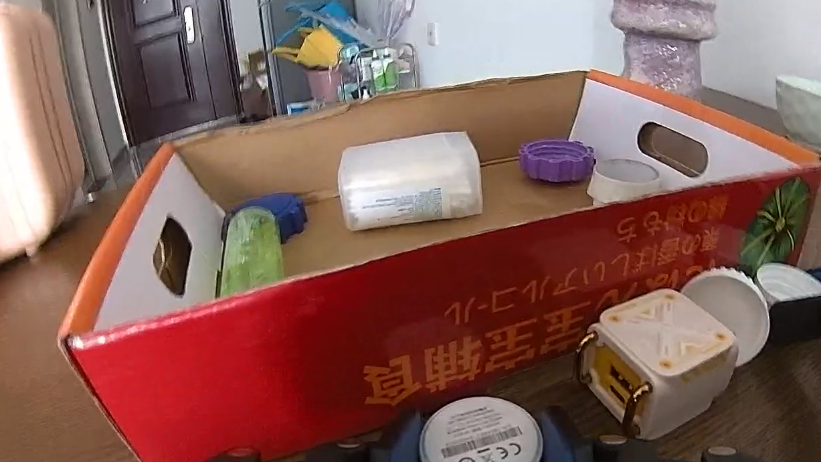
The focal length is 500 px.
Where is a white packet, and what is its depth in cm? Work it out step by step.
Position in the image: (410, 180)
Opposite edges: (339, 189), (480, 171)
Size in the image = √((480 − 339)² + (189 − 171)²) = 142 px
Actual size ≈ 8.4 cm
Depth = focal length × actual size ÷ size in the image = 500 × 8.4 ÷ 142 = 29.6 cm
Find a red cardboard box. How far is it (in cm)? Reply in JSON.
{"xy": [420, 321], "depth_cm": 15.1}
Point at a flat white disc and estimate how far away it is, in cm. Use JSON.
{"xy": [480, 444], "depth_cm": 15.2}
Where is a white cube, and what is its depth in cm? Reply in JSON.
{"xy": [668, 361], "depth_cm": 15.3}
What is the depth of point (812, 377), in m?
0.183
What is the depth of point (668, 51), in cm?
51.7
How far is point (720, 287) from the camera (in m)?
0.182
